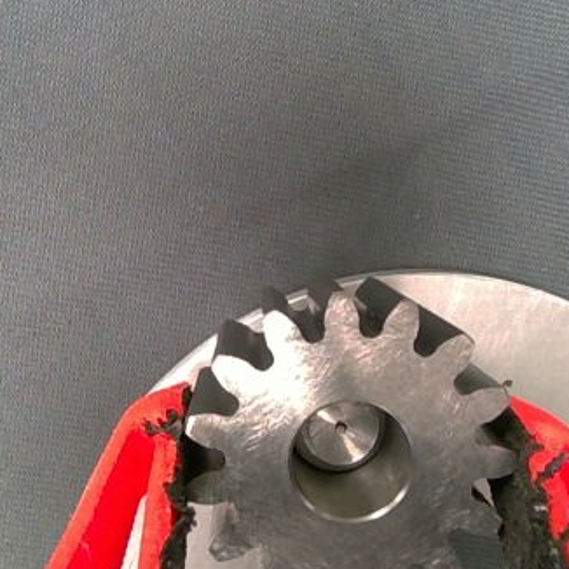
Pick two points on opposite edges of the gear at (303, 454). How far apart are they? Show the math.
Actual size: about 3.5 cm
Opposite edges: (205, 465), (486, 435)
Size in the image = sqrt((486 - 205)^2 + (465 - 435)^2) = 283 px
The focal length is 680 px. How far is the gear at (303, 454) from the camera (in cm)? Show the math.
Distance = focal length * actual size / size in the image = 680 * 3.5 / 283 = 8.4 cm
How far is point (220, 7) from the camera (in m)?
0.129
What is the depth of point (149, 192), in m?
0.131
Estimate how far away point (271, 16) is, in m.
0.130
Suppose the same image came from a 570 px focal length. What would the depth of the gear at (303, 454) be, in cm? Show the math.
Distance = focal length * actual size / size in the image = 570 * 3.5 / 283 = 7.0 cm
